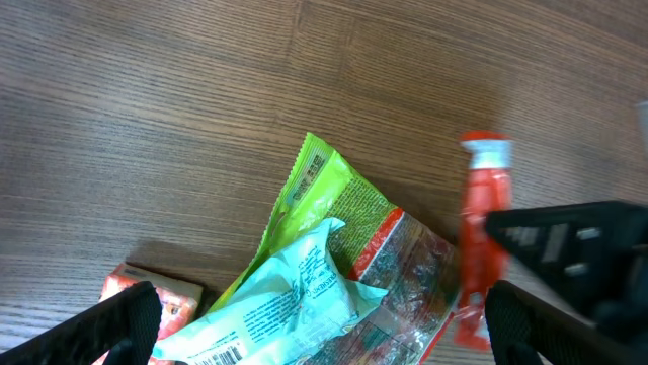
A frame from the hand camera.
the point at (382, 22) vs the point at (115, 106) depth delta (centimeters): 3.0
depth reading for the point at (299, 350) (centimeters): 18.2
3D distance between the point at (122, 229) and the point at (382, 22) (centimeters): 21.7
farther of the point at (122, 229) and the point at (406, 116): point at (406, 116)
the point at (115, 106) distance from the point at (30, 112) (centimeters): 4.4
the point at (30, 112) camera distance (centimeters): 18.5
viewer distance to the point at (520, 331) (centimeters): 7.9
